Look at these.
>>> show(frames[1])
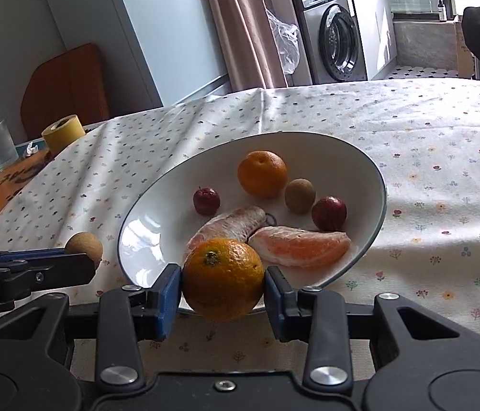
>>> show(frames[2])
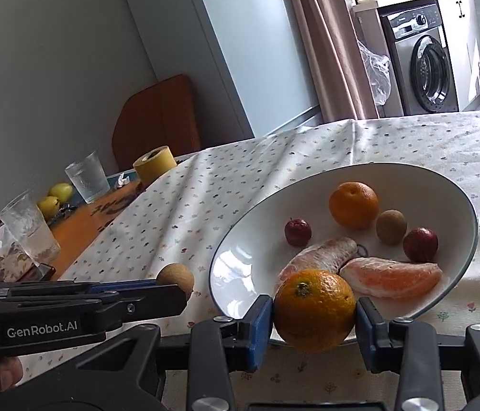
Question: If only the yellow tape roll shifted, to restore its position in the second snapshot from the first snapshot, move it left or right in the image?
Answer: right

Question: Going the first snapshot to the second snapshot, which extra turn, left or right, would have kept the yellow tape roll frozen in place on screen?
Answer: right

